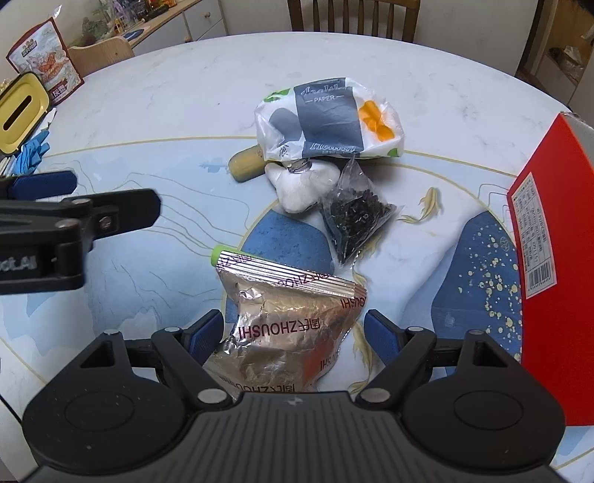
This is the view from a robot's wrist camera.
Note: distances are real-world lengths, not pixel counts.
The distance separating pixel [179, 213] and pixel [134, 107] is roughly 24.7 cm.
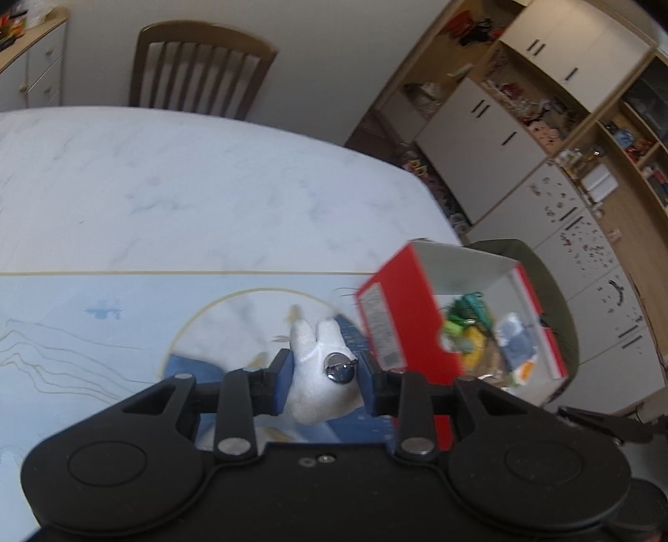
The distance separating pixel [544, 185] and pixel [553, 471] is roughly 214.6 cm.
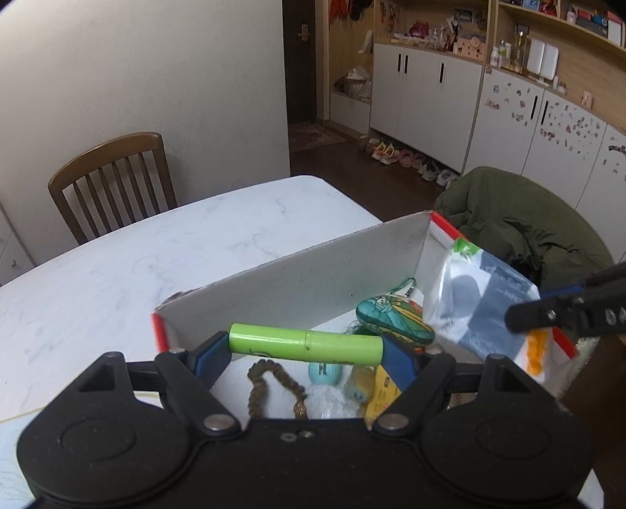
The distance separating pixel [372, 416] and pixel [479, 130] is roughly 189.3 cm.
